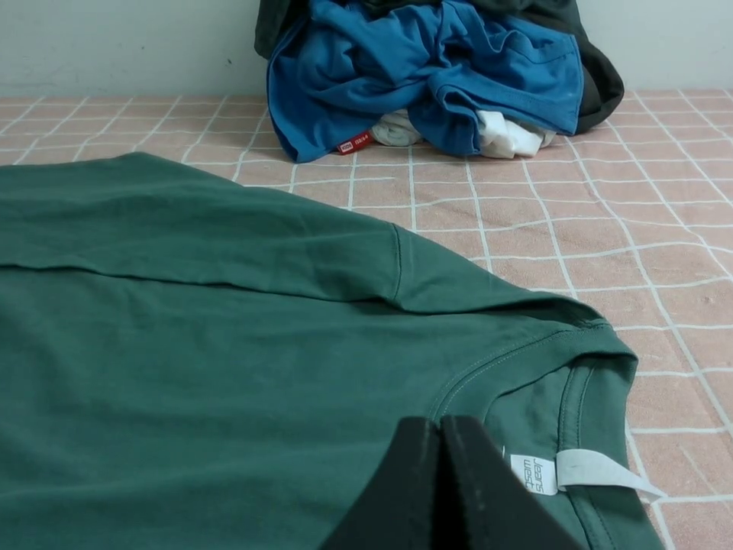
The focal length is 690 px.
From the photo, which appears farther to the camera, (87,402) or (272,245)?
(272,245)

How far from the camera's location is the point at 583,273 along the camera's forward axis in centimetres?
44.8

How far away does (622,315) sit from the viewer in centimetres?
40.8

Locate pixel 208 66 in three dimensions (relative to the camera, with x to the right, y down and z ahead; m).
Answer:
(-0.166, -0.221, 0.754)

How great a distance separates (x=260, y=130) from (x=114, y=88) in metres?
0.208

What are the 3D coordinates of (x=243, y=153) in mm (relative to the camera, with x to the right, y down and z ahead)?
(-109, -108, 628)

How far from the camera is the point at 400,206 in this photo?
0.535 m

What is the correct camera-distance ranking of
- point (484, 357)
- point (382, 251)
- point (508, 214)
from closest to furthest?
point (484, 357) < point (382, 251) < point (508, 214)

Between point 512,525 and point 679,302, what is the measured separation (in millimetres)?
380

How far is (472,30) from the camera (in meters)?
0.571

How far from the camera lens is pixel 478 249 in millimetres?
478

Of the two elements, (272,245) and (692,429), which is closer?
(692,429)

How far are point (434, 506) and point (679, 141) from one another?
614mm

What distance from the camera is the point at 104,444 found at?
0.343 metres

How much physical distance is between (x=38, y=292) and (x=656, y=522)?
36.7 centimetres

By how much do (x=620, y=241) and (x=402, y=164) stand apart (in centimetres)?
20.3

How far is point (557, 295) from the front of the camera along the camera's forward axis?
0.405 metres

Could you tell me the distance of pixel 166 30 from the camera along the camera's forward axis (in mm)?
737

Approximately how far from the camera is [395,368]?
378 millimetres

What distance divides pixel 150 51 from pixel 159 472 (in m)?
0.548

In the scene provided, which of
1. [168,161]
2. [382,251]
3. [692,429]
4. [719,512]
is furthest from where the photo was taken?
[168,161]

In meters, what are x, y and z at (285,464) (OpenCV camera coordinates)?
(-0.038, 0.088, 0.325)

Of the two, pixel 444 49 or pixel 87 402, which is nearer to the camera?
pixel 87 402
